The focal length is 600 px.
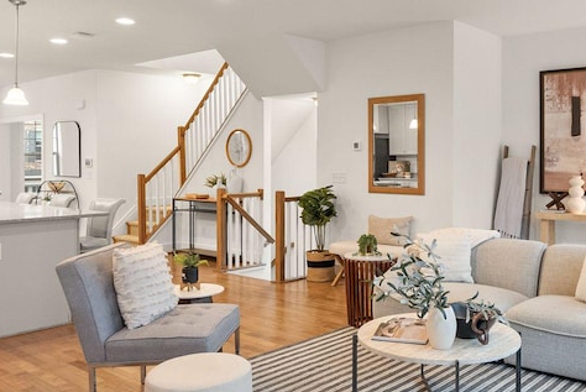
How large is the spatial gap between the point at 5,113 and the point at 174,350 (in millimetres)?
9991

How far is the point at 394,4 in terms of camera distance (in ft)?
16.5

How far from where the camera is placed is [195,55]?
8.68 meters

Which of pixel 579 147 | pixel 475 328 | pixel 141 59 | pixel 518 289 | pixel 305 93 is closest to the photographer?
pixel 475 328

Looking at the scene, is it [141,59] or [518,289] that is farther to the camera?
[141,59]

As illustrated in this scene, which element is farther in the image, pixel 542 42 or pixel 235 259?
pixel 235 259

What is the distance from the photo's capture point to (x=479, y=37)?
5.92m

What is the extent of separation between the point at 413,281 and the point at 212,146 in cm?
604

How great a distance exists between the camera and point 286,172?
8654 millimetres

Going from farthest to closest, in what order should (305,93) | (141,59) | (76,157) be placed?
(76,157) > (141,59) > (305,93)

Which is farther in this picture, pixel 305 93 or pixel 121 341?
pixel 305 93

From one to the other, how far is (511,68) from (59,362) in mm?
5003

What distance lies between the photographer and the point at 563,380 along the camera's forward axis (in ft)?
11.5

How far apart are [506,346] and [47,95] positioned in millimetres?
9634

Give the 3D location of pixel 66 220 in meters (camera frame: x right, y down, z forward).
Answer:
(-1.80, 0.19, 5.25)

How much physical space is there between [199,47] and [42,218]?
3.11 m

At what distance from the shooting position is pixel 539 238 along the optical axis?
235 inches

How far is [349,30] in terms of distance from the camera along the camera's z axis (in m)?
6.12

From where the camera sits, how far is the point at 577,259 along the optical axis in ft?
12.9

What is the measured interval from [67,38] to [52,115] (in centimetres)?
381

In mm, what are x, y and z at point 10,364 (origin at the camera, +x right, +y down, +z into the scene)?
(-1824, 1099, 4363)

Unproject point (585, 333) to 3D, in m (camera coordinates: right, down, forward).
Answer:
(1.72, 0.81, 3.35)

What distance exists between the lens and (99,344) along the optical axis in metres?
3.14
